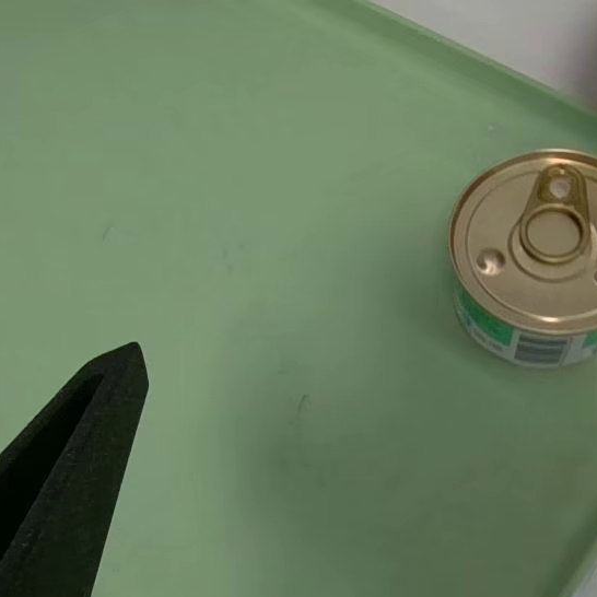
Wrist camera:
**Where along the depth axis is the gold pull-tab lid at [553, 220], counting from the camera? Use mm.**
224 millimeters

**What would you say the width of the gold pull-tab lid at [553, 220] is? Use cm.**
2.0 centimeters

